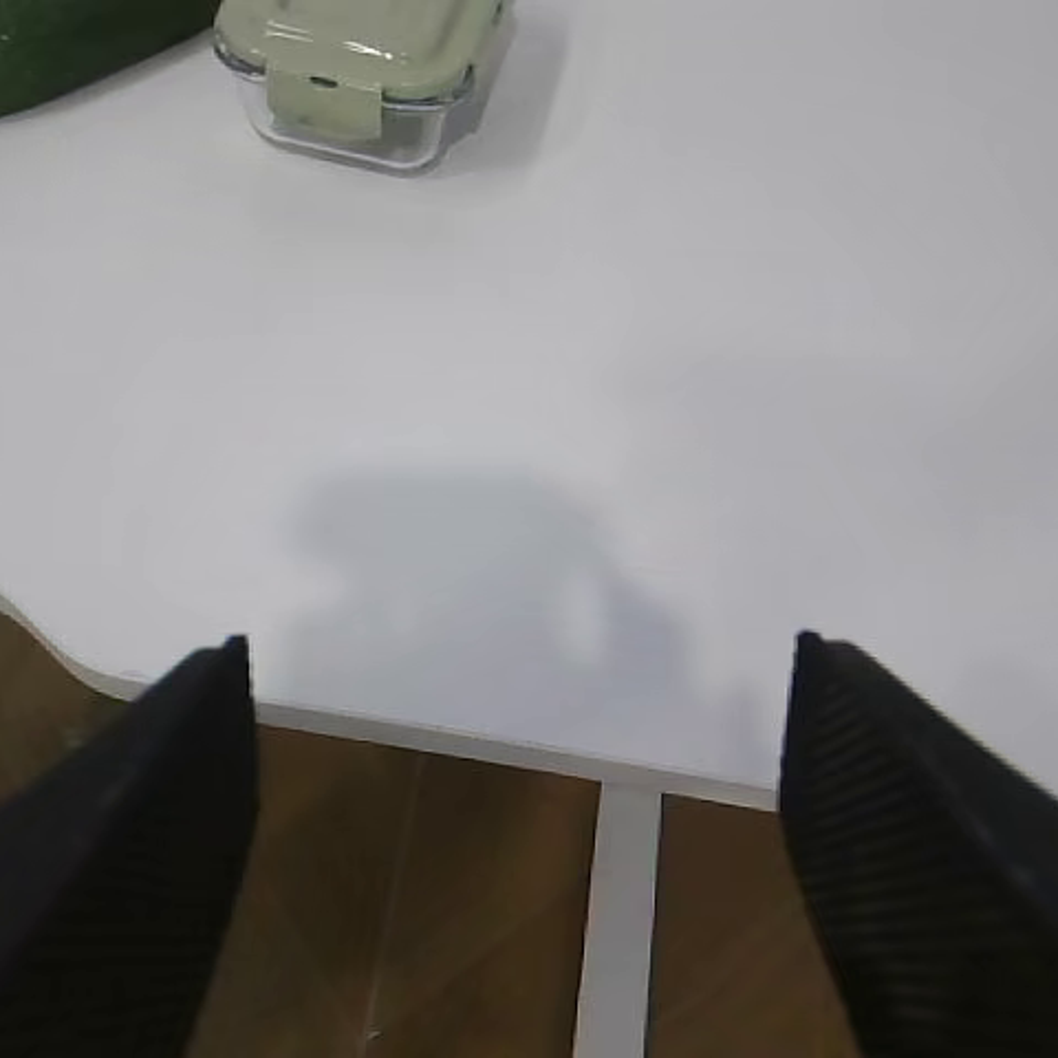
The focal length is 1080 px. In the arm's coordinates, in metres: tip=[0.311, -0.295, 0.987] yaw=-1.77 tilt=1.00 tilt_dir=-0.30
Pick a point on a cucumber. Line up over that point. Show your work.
Cucumber: pixel (29, 49)
Spot straight below the gripper: (401, 988)
Gap right in the image: about -0.162 m
Gap up in the image: about 0.345 m
Image right, in the arm's axes = (cos(yaw), sin(yaw)) = (cos(-1.77), sin(-1.77)) = (-0.198, -0.980)
Image up, in the arm's axes = (-sin(yaw), cos(yaw)) = (0.980, -0.198)
Move = gap right * image right + gap up * image up = -0.162 * (-0.198, -0.980) + 0.345 * (0.980, -0.198) = (0.370, 0.090) m
Target = tip + move = (0.311, -0.295) + (0.370, 0.090) = (0.681, -0.205) m
Length of the move = sqrt(0.370^2 + 0.090^2) = 0.381 m
Already lined up (within 0.02 m)? 0.381 >= 0.02, so no
